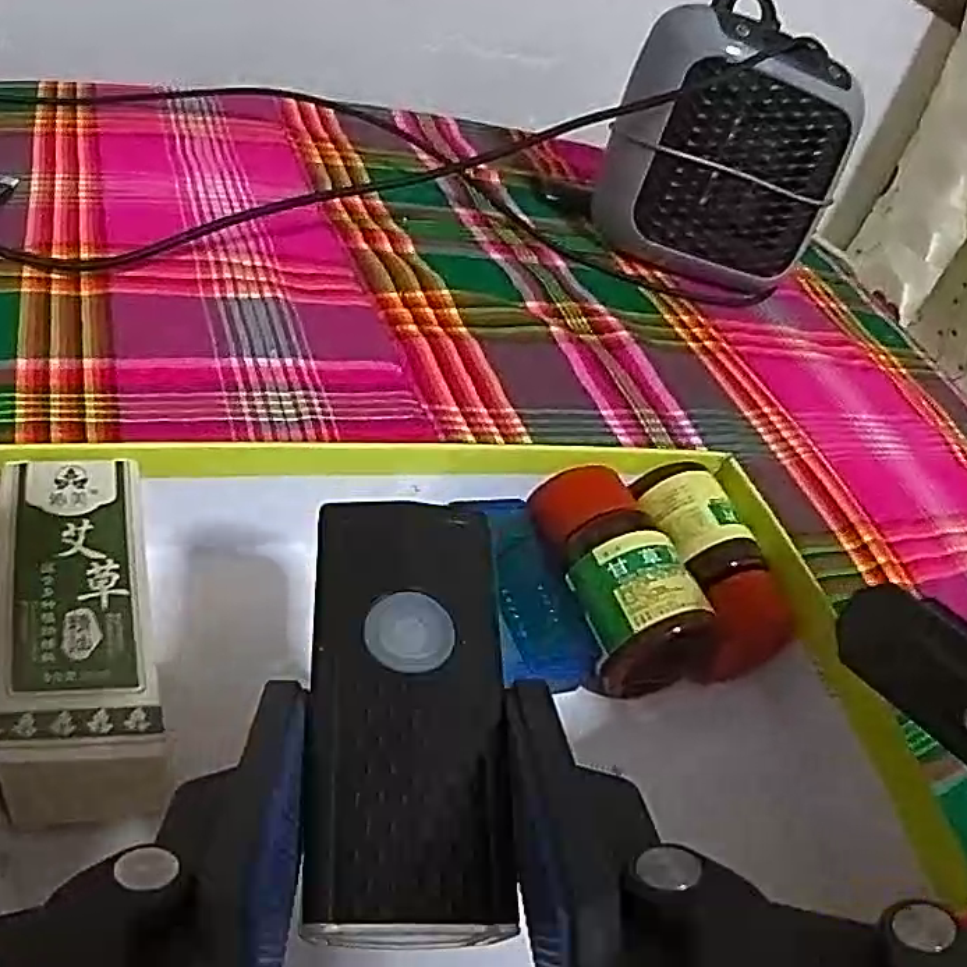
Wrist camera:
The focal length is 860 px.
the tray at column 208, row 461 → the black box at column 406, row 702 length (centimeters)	9.5
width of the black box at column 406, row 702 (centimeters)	2.7
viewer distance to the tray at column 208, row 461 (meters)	0.190
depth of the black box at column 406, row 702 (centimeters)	11.4
